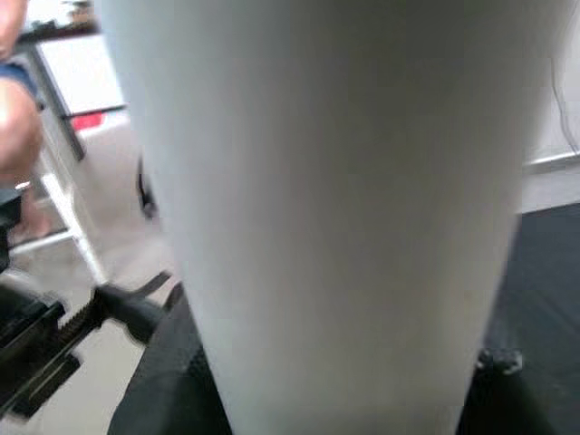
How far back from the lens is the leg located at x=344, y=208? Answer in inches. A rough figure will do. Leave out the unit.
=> 2
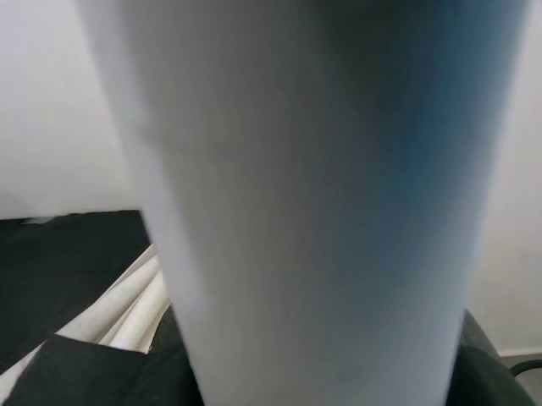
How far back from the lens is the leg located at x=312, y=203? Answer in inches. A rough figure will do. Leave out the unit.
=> 2
